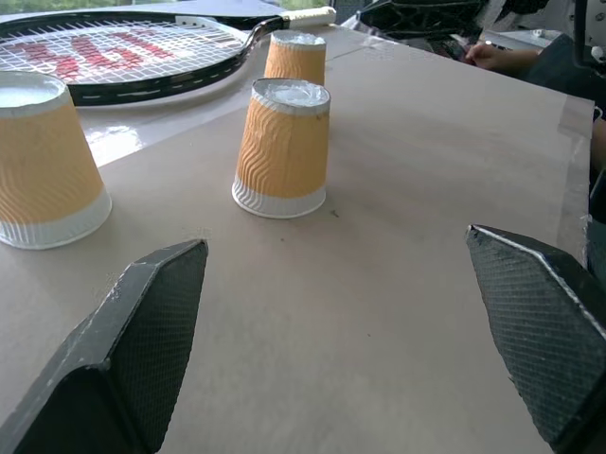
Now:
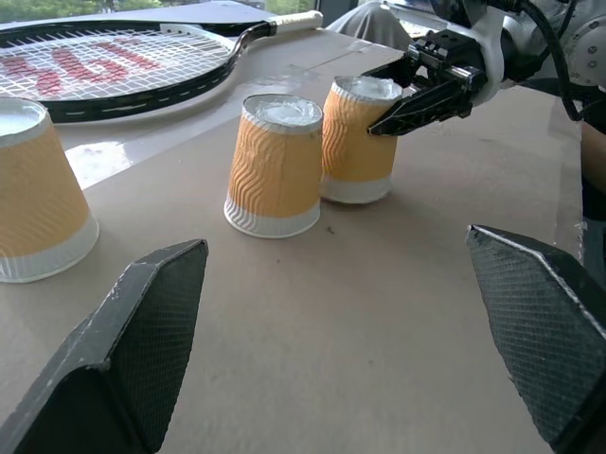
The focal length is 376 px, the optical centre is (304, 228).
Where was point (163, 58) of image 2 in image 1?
[177, 48]
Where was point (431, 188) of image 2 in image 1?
[437, 178]
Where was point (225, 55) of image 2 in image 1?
[238, 47]
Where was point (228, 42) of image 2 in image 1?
[242, 34]
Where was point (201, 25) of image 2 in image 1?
[215, 17]
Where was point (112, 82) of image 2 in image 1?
[127, 69]
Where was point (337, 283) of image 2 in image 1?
[339, 261]
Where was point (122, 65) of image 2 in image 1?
[138, 54]
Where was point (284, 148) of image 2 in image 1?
[291, 129]
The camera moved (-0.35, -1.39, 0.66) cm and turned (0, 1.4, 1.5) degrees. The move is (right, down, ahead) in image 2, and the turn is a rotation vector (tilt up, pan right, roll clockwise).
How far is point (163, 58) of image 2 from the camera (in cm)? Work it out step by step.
In image 1: (177, 48)
Lens distortion: small
Corrected for the turn = (177, 48) rotated by (0, -1.4, -1.5) degrees = (162, 50)
Shift in y = 50 - 58 = -8 px, too small to triangulate
Estimated depth ~ 48.3 cm
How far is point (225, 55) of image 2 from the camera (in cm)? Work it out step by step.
In image 1: (238, 47)
Lens distortion: small
Corrected for the turn = (238, 47) rotated by (0, -1.4, -1.5) degrees = (224, 48)
Shift in y = 48 - 55 = -7 px, too small to triangulate
Estimated depth ~ 51.9 cm
